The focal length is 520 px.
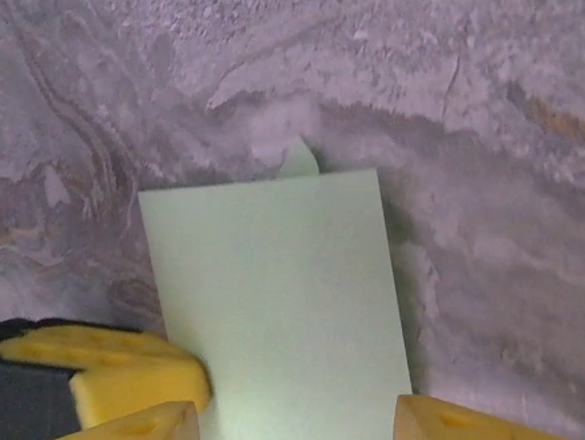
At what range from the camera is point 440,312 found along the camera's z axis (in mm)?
108

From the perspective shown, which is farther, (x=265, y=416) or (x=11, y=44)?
(x=11, y=44)

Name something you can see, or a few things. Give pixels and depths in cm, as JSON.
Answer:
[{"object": "paper strip", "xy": [277, 318], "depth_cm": 14.1}]

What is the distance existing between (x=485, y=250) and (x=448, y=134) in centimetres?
2.3

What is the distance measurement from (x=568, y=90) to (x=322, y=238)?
6.1 cm

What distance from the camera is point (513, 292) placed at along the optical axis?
0.097 metres

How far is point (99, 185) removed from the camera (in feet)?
0.632

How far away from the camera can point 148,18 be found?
152mm

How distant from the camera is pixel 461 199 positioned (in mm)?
100

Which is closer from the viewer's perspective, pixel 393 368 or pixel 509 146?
pixel 509 146

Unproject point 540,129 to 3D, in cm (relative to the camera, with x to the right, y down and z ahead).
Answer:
(4.2, -1.5, 8.8)

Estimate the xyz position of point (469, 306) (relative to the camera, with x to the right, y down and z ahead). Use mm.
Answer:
(35, 17, 103)

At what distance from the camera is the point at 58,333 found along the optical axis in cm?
17.8

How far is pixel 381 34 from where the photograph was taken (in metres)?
0.104

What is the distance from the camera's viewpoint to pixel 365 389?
12.6 centimetres

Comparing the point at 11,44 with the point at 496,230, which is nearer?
the point at 496,230

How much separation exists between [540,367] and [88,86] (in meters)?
0.164

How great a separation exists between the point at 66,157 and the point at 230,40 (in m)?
0.106
